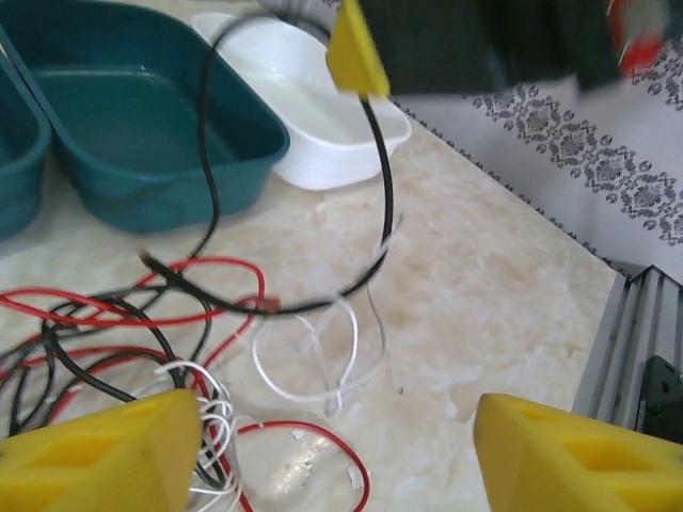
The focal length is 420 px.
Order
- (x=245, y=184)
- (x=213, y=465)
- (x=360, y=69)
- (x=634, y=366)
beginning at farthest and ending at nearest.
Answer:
(x=634, y=366), (x=245, y=184), (x=213, y=465), (x=360, y=69)

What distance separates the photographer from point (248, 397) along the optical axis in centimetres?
25.2

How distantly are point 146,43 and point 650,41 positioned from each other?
17.74 inches

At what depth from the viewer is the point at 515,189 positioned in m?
0.659

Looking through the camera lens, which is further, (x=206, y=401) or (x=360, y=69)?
(x=206, y=401)

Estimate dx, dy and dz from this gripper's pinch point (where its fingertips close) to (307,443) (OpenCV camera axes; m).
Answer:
(-0.016, 0.074, 0.152)

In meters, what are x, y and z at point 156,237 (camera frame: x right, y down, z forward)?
(-0.130, -0.016, 0.306)

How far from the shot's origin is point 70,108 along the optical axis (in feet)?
1.179

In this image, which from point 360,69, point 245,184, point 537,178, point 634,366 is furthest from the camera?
point 537,178

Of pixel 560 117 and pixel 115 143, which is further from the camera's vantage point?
pixel 560 117

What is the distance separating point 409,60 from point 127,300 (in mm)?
226

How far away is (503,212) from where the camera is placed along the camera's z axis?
530mm

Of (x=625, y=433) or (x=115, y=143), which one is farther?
(x=115, y=143)

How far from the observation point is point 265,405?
252 millimetres

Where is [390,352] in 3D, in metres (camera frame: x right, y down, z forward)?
(0.042, 0.070, 0.314)

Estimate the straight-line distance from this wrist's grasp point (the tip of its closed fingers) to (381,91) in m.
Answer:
0.095

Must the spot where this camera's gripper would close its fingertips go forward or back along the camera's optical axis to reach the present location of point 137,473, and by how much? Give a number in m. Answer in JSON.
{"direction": "back", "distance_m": 0.026}

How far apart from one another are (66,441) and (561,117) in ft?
2.197

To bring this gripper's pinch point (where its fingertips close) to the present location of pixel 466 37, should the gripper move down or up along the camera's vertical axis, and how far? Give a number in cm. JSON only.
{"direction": "up", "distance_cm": 9.3}

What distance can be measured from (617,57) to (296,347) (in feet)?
0.793

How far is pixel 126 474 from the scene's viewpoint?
6.4 cm

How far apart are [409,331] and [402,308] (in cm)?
2.2

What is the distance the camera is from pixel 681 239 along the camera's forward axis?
55.1 cm

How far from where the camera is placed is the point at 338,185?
41.8 cm

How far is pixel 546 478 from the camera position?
6.5cm

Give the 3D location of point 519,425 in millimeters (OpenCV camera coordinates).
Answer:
(33, 30, 75)

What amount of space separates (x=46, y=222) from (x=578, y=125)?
2.062ft
